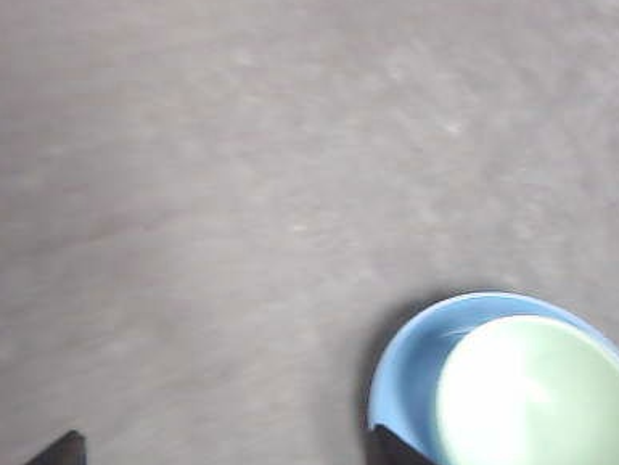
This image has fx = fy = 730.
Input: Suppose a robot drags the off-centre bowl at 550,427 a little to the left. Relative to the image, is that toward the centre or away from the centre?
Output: toward the centre
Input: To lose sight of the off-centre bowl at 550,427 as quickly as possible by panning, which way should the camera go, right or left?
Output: left
